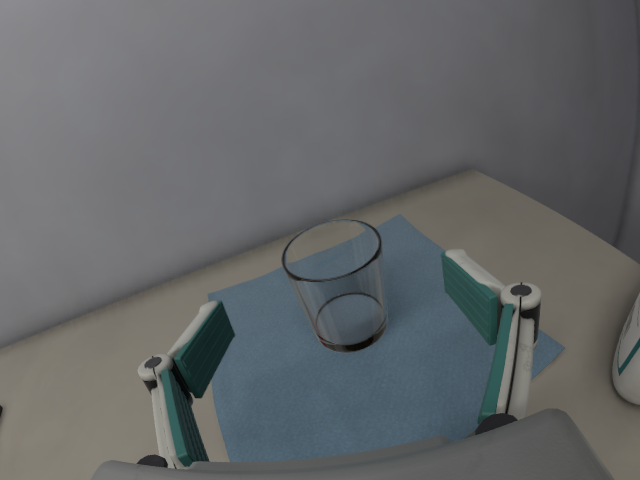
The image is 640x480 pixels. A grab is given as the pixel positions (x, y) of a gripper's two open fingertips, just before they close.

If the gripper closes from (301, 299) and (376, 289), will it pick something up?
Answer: No

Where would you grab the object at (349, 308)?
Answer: [[286, 289], [390, 261]]

